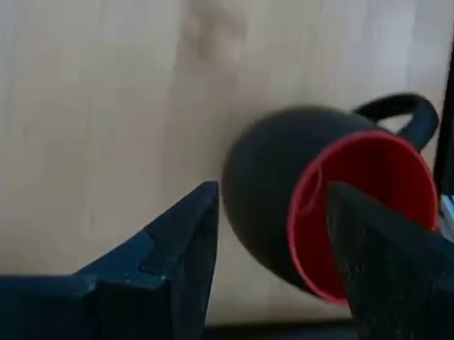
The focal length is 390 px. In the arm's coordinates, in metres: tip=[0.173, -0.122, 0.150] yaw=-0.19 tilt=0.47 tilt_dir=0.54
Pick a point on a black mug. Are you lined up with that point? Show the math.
Black mug: at (312, 145)
Going straight down, the gripper lands at: (167, 147)
Gap right in the image: about 0.052 m
Gap up in the image: about 0.007 m
Image right, in the arm's axes = (cos(yaw), sin(yaw)) = (cos(-0.19), sin(-0.19)) = (0.982, -0.189)
Image up, in the arm's axes = (-sin(yaw), cos(yaw)) = (0.189, 0.982)
Move = gap right * image right + gap up * image up = 0.052 * (0.982, -0.189) + 0.007 * (0.189, 0.982) = (0.052, -0.003) m
Target = tip + move = (0.173, -0.122) + (0.052, -0.003) = (0.225, -0.125) m
Length of the move = sqrt(0.052^2 + (-0.003)^2) = 0.052 m
Lined up (within 0.02 m)? 0.052 >= 0.02, so no
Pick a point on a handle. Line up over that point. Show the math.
Handle: at (398, 105)
Going straight down, the gripper lands at: (167, 147)
Gap right in the image: about 0.137 m
Gap up in the image: about 0.027 m
Image right, in the arm's axes = (cos(yaw), sin(yaw)) = (cos(-0.19), sin(-0.19)) = (0.982, -0.189)
Image up, in the arm's axes = (-sin(yaw), cos(yaw)) = (0.189, 0.982)
Move = gap right * image right + gap up * image up = 0.137 * (0.982, -0.189) + 0.027 * (0.189, 0.982) = (0.140, 0.001) m
Target = tip + move = (0.173, -0.122) + (0.140, 0.001) = (0.313, -0.121) m
Length of the move = sqrt(0.140^2 + 0.001^2) = 0.140 m
Lined up before the move (within 0.02 m)? 0.140 >= 0.02, so no
